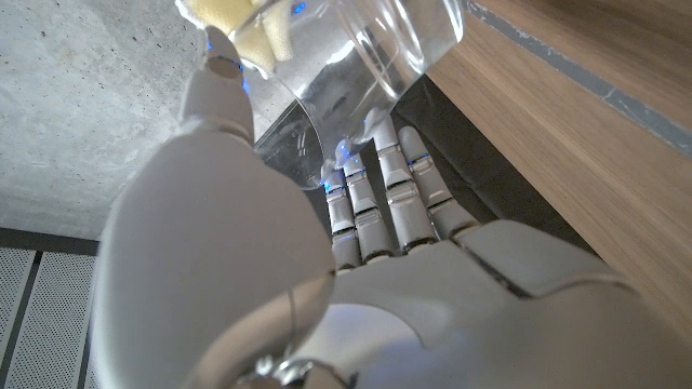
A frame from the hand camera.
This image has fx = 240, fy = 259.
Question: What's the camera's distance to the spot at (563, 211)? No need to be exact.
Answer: 0.37 m

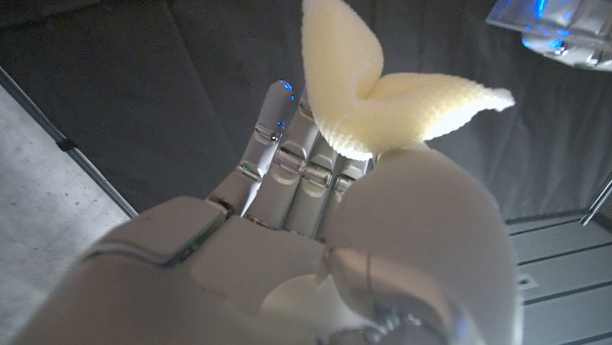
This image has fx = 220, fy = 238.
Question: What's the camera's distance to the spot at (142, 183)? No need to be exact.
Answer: 0.60 m

